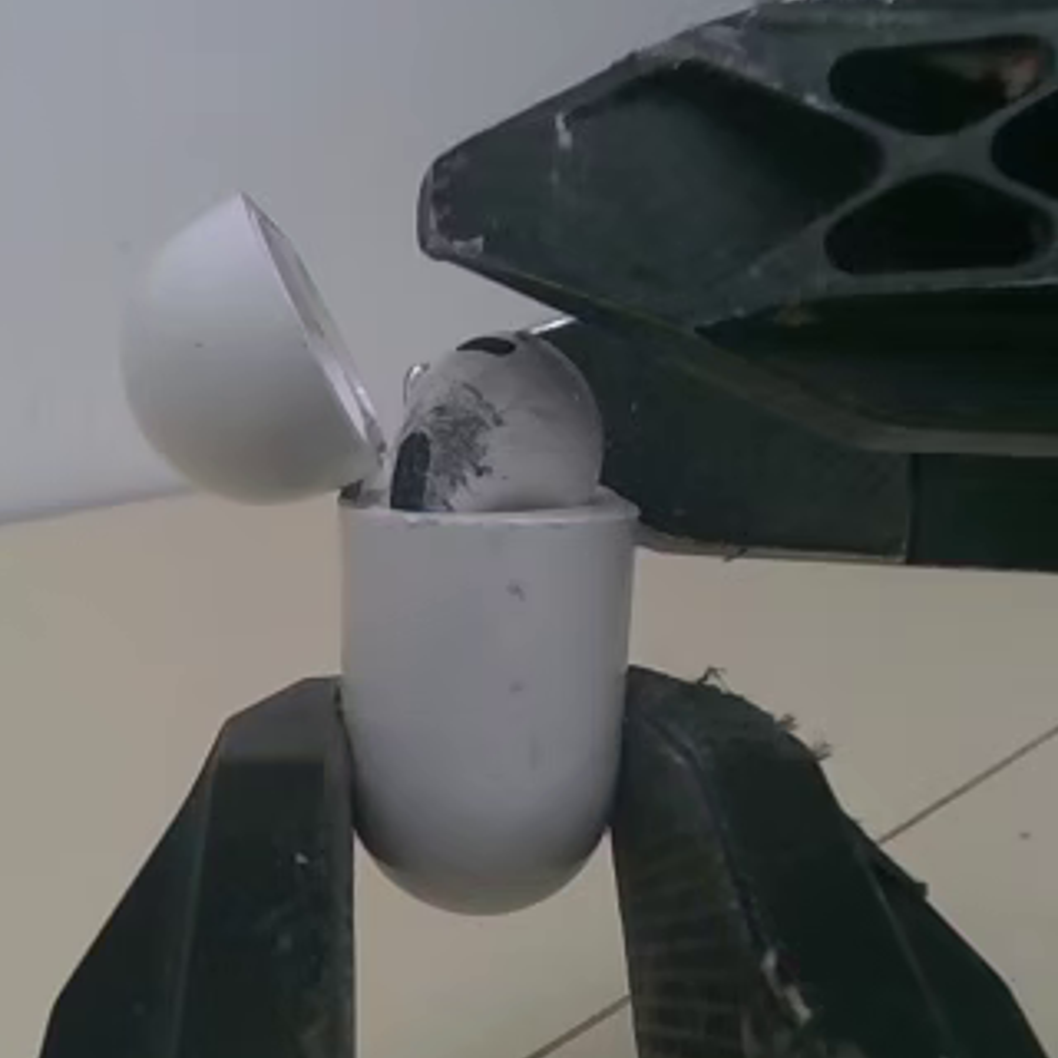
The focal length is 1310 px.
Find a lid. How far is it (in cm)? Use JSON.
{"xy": [249, 398], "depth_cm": 8.4}
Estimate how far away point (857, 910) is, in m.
0.067
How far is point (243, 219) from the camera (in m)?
0.083
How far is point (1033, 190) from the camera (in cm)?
6.2
